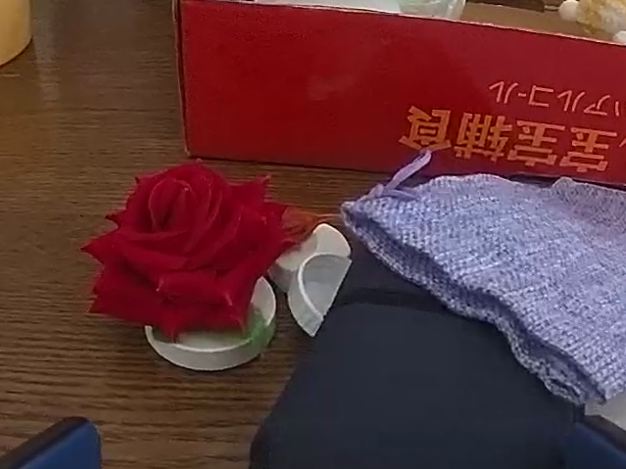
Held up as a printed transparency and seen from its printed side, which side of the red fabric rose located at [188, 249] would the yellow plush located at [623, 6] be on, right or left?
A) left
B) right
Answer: B
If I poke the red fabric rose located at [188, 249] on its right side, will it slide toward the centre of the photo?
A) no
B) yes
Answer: A
